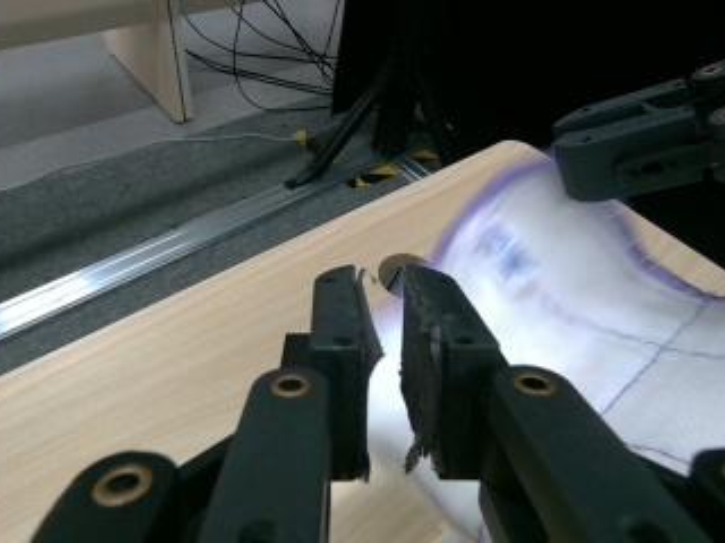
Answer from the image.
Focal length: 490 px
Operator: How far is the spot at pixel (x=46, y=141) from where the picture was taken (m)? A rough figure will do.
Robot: 1.38 meters.
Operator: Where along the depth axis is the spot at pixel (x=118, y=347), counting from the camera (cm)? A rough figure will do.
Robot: 32 centimeters.
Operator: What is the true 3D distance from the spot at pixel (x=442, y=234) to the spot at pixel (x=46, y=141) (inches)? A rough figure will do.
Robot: 56 inches.
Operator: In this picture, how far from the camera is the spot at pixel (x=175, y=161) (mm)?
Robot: 1387 millimeters.
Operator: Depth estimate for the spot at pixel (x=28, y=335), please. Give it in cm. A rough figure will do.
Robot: 98 centimeters.
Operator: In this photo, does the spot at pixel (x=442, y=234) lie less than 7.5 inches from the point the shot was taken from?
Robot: No.
